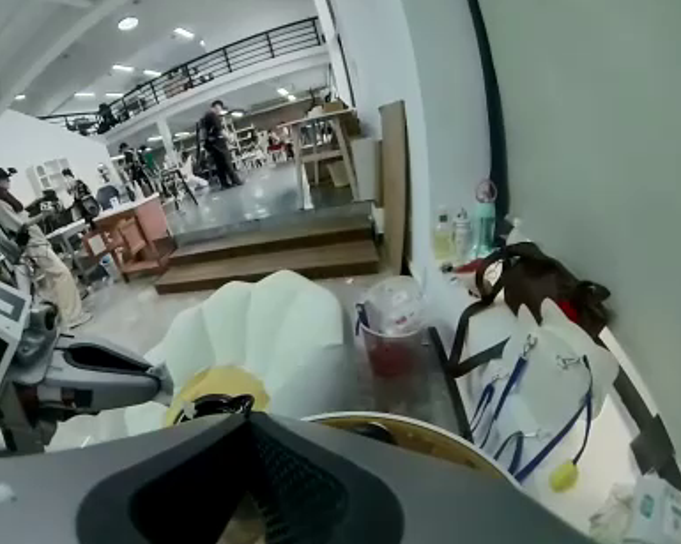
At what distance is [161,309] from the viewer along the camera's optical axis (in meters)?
1.748

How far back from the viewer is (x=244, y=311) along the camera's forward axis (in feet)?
3.222

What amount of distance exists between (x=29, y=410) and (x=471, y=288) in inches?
40.67

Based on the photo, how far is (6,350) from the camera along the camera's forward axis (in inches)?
3.18

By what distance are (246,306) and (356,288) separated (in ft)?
2.820

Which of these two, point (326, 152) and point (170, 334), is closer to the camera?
point (170, 334)

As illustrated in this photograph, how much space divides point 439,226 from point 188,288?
184.0cm

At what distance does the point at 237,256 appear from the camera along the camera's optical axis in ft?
6.963

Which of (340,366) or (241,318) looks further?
(241,318)

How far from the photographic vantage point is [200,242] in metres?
2.332

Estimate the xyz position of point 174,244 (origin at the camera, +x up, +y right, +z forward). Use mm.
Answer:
(310, -1687, 2398)

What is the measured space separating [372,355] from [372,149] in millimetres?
1605

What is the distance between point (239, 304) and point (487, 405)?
0.878m

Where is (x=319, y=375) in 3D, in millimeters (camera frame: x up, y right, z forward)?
(-253, -44, 639)

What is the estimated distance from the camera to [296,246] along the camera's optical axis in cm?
211.5

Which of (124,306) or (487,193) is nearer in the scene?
(487,193)

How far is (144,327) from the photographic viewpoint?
1.561 meters

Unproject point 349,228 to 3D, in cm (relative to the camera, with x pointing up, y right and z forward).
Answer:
(33.0, 7.2, 209.4)

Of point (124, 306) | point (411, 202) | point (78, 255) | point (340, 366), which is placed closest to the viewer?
point (340, 366)

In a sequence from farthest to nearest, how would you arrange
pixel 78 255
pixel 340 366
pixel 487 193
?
pixel 78 255, pixel 487 193, pixel 340 366

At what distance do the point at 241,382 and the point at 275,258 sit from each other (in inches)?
49.78

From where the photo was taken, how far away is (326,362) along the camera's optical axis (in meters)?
0.655

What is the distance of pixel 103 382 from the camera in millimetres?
142
